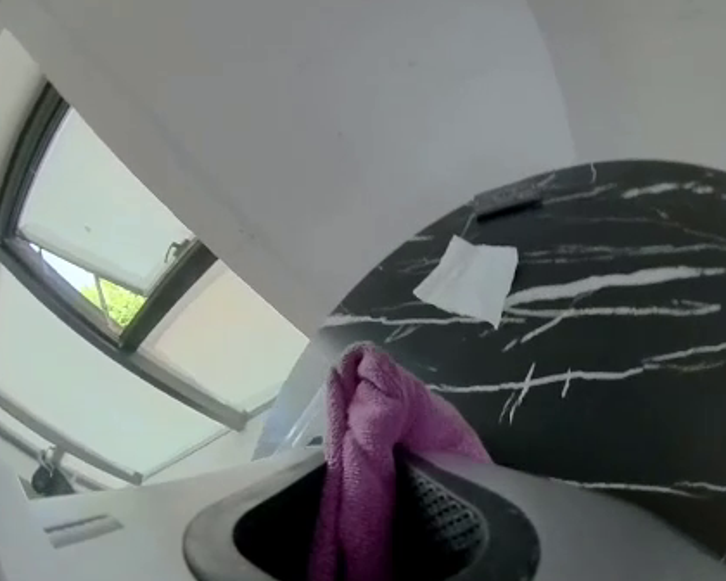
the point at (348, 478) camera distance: 78 mm
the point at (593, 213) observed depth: 253 mm
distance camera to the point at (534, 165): 664 mm
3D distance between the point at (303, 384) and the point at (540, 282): 327 mm
